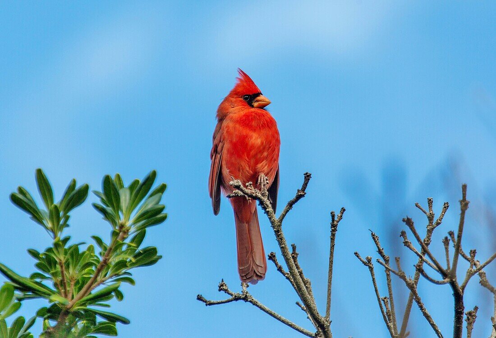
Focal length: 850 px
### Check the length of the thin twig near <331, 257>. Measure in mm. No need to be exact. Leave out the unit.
126

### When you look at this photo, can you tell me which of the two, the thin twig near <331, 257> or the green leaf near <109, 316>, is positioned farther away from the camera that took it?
thin twig

